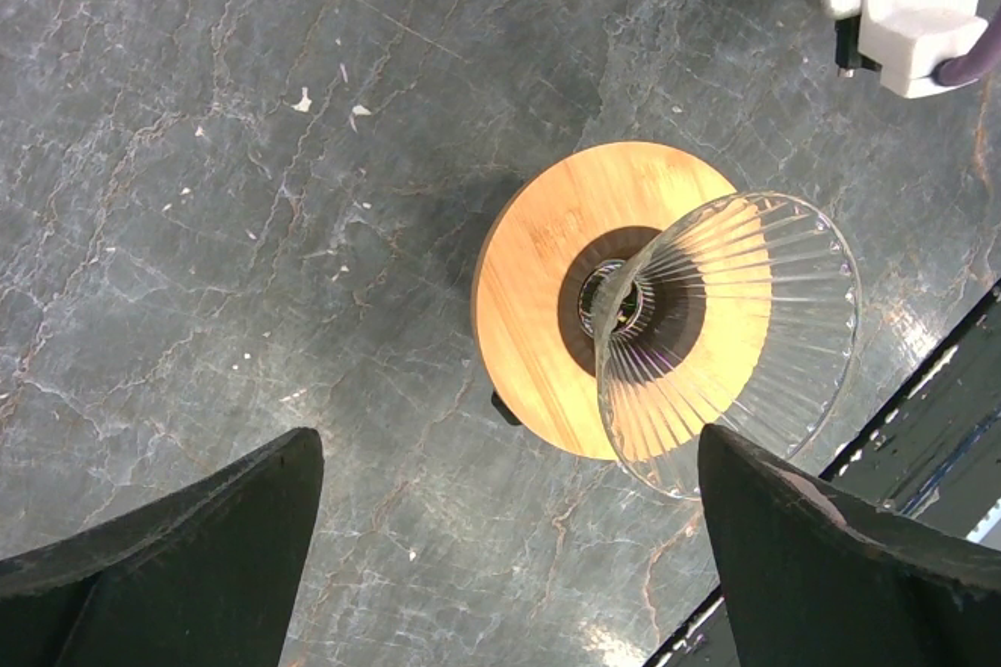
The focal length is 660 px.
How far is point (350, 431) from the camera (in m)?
0.324
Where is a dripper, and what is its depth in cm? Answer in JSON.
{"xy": [711, 342], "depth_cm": 25.9}
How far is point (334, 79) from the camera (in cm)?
29.2
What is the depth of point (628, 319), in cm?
26.2
